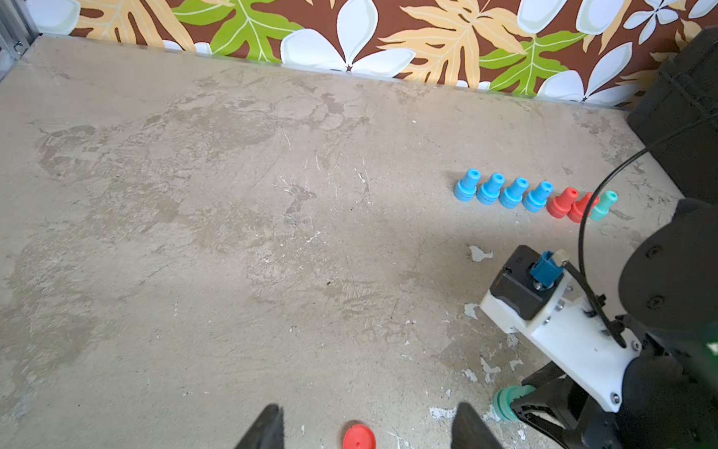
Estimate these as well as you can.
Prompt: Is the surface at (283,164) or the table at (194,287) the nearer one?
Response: the table at (194,287)

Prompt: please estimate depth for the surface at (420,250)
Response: 38.7 cm

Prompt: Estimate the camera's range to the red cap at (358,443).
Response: 26.8 cm

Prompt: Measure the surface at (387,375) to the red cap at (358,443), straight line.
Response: 5.6 cm

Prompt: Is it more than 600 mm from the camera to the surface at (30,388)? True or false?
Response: false

